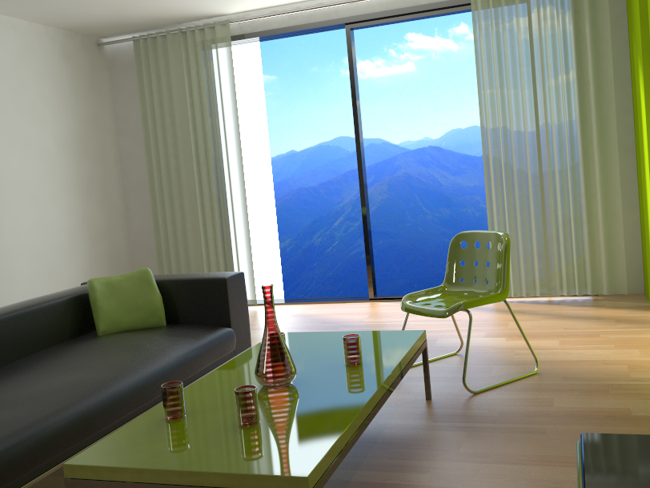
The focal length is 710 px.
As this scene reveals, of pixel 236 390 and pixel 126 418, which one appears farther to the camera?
pixel 126 418

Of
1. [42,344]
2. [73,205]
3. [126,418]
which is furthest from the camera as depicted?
[73,205]

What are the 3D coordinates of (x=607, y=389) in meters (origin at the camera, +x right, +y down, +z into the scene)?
(1.37, 0.70, 3.45)

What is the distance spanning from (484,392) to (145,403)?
164 centimetres

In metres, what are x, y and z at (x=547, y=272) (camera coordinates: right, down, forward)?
(1.78, 0.23, 5.64)

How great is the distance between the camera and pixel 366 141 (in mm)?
12288

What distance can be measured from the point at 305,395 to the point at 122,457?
715 mm

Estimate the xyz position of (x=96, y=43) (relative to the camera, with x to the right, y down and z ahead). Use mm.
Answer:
(-2163, -1894, 6685)

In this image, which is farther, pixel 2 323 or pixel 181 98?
pixel 181 98

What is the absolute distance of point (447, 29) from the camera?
1178 cm

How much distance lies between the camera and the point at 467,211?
475 inches

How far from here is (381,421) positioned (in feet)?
10.8

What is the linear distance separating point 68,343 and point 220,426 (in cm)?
176

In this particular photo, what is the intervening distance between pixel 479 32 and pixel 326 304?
8.69ft

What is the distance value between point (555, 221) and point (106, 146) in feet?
13.6

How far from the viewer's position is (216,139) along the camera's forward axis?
253 inches

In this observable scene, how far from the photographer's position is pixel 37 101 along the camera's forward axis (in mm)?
5910

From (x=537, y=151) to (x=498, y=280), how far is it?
2.08 metres

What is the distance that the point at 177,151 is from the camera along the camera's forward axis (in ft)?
21.7

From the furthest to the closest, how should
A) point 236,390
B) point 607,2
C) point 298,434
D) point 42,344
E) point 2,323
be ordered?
point 607,2 > point 42,344 > point 2,323 > point 236,390 > point 298,434

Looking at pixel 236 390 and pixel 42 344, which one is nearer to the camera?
pixel 236 390

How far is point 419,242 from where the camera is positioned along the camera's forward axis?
12.3m

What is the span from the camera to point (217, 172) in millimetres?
6510
